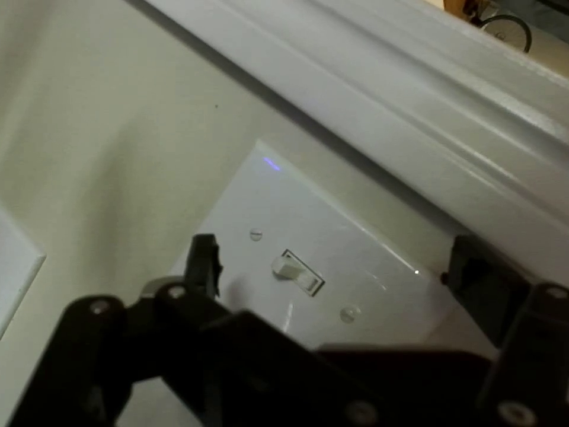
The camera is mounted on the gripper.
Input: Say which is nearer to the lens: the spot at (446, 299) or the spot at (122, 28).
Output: The spot at (446, 299)
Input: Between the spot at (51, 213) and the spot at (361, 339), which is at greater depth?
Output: The spot at (51, 213)
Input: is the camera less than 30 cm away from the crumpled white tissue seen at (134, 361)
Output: Not in the image
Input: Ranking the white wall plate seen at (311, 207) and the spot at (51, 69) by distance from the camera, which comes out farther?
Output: The spot at (51, 69)
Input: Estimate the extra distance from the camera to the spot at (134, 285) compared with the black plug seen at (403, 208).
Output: Black plug not visible
